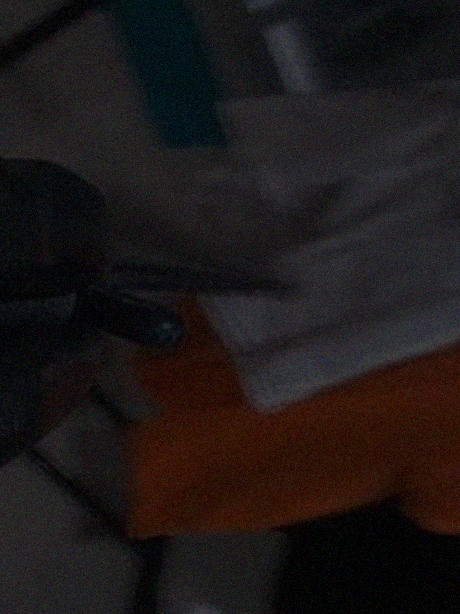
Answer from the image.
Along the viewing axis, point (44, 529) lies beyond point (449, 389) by 199 millimetres.
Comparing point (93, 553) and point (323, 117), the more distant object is point (93, 553).
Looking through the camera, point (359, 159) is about 824 millimetres away.
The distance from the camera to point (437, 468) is 850 millimetres.
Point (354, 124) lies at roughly 838 millimetres from the camera.
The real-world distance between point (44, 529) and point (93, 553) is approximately 89 millimetres.
